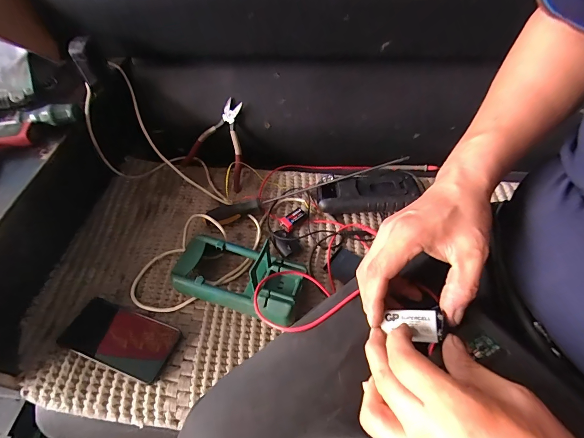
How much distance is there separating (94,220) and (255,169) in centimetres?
32.8

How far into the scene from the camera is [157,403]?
0.432 m

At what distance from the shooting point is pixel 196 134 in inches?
27.69

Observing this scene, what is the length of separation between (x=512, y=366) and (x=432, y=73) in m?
0.539

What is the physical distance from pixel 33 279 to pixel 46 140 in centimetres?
23.1

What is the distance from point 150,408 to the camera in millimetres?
430

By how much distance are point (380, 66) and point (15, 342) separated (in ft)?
2.432

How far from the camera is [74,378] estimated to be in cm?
44.8

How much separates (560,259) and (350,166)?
472mm

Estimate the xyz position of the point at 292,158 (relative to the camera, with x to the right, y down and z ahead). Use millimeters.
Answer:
(2, -131, 702)

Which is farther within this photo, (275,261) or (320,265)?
(320,265)

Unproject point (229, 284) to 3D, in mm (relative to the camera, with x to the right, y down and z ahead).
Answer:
(-102, 108, 533)

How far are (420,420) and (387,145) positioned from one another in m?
0.550

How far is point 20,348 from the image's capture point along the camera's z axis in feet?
1.513

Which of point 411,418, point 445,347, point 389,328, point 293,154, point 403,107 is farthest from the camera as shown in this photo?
point 293,154

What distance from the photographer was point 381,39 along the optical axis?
2.036 ft

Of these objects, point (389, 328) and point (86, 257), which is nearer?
point (389, 328)

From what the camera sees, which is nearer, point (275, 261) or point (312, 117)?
point (275, 261)

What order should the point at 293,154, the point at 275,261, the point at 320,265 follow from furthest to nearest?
the point at 293,154
the point at 320,265
the point at 275,261

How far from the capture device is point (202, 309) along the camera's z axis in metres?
0.511

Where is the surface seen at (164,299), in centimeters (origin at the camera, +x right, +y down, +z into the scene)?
(-20.6, 13.1, 52.4)

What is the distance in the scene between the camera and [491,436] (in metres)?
0.180

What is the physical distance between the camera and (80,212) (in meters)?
0.611
